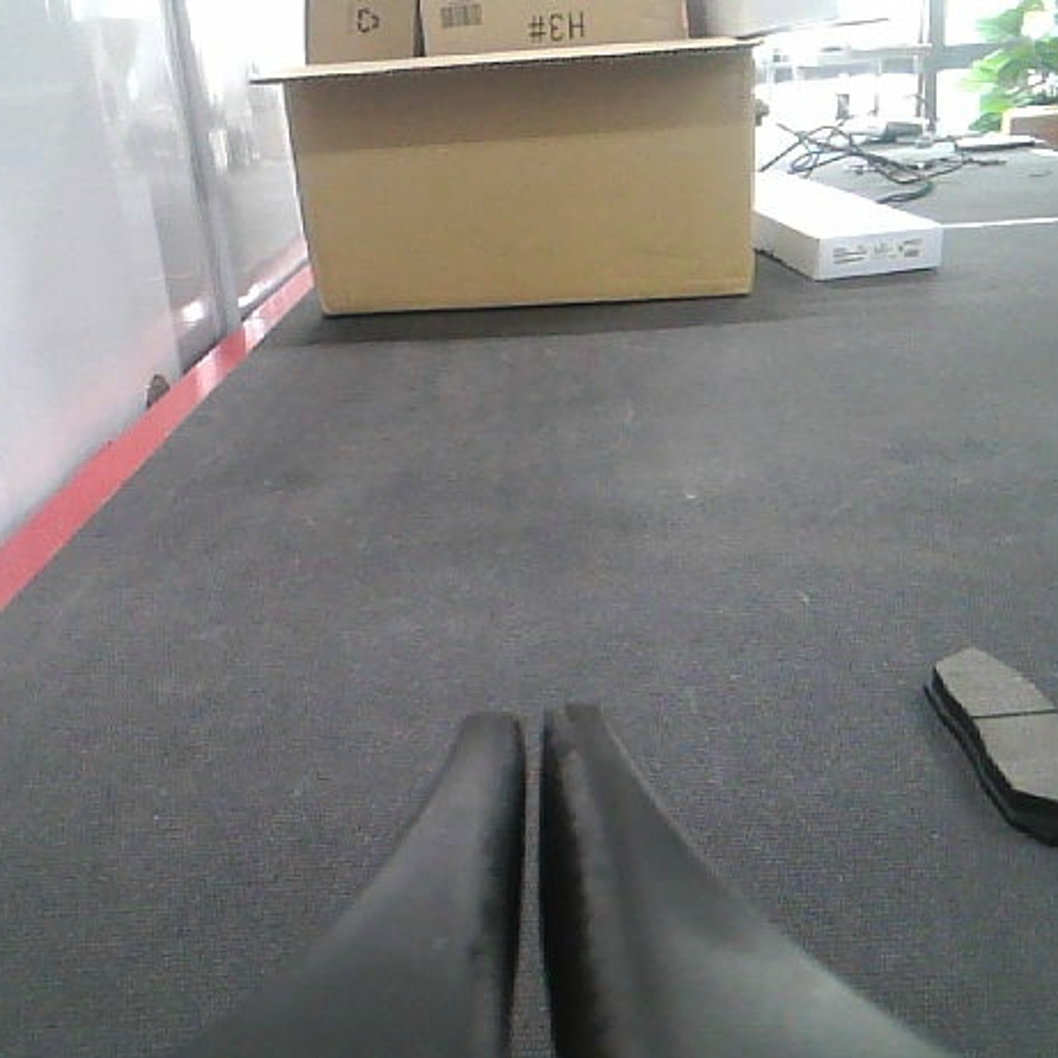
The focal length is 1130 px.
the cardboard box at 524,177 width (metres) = 0.24
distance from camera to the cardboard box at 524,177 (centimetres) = 113
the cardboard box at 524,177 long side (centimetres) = 45
